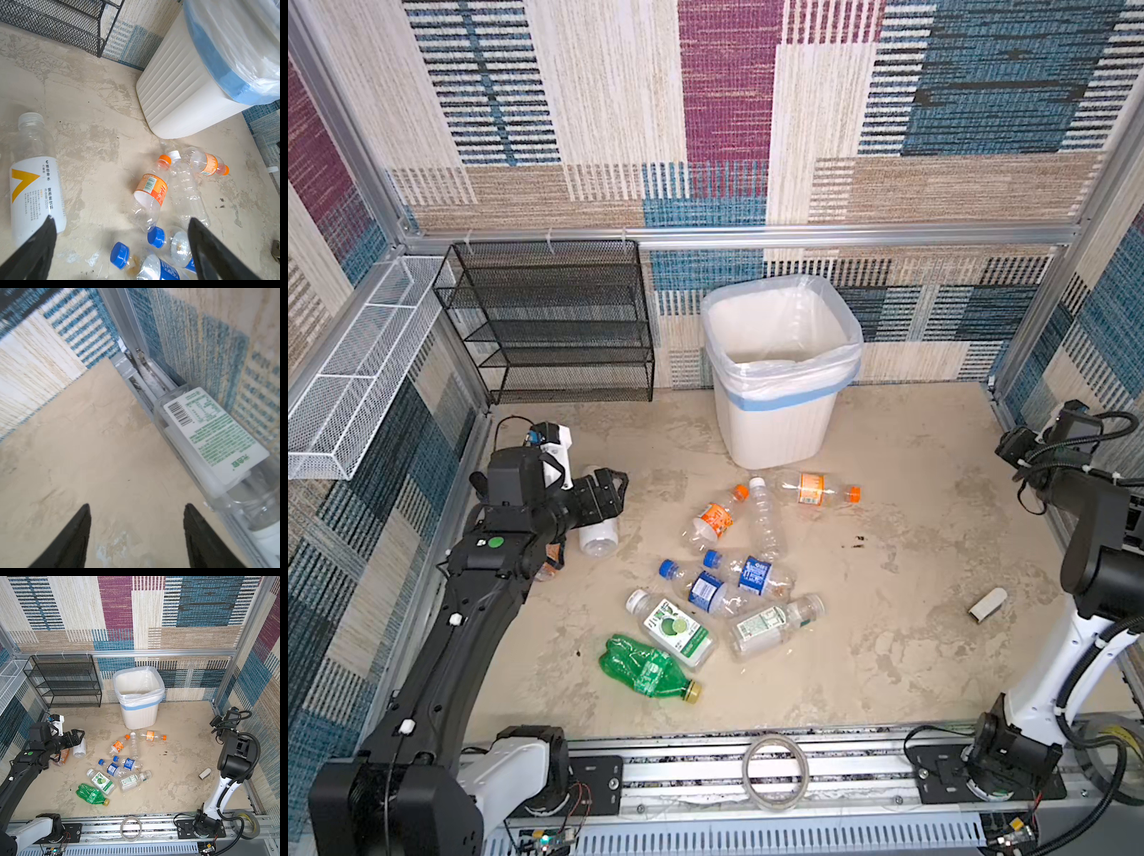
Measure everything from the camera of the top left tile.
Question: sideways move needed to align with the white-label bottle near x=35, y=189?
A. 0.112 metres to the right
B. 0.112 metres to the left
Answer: B.

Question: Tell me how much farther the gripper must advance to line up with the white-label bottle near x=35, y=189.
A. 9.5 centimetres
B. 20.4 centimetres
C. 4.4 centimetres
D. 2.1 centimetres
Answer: A.

